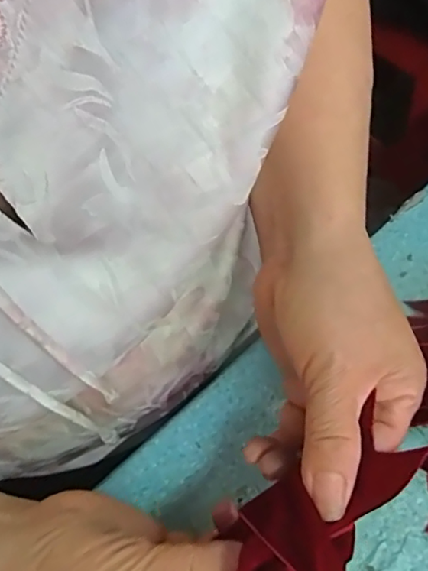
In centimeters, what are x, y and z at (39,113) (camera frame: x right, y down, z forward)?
(-5.1, -5.1, 16.8)

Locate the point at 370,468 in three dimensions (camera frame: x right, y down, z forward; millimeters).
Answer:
(66, 77, 229)

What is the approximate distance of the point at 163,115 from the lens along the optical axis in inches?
7.56

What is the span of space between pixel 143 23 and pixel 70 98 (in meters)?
0.034

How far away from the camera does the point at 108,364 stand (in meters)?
0.255

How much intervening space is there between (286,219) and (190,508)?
166mm

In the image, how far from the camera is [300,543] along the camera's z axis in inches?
8.25

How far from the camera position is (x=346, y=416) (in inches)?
8.83

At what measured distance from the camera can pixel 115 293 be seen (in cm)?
23.0

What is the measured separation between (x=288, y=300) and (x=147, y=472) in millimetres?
141

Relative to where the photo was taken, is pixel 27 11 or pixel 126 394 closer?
pixel 27 11

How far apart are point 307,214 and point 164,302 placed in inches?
3.00

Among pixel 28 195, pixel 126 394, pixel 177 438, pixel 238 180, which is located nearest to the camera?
pixel 28 195

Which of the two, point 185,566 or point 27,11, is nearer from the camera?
point 27,11

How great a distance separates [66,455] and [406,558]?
0.643 feet

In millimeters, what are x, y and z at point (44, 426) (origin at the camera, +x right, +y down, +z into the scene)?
(-86, 72, 291)

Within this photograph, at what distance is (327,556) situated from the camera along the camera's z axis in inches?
8.16

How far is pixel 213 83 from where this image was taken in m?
0.196

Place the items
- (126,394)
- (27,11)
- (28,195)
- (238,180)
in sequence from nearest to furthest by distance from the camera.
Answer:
1. (27,11)
2. (28,195)
3. (238,180)
4. (126,394)

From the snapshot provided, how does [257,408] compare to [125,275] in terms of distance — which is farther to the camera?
[257,408]

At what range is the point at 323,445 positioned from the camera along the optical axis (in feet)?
0.718

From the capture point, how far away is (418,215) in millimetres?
372

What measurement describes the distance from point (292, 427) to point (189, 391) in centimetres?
9.0
